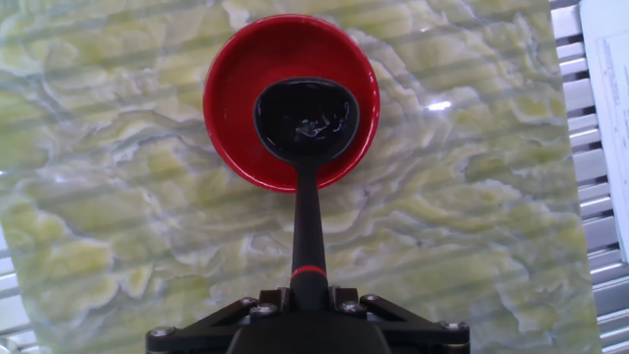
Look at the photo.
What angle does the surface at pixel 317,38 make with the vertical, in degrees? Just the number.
27
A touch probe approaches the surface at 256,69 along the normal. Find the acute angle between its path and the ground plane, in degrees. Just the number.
59
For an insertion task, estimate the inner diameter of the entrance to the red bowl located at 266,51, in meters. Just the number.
0.151
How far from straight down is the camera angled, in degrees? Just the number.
8
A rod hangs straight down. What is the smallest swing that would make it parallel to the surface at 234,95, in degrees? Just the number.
52
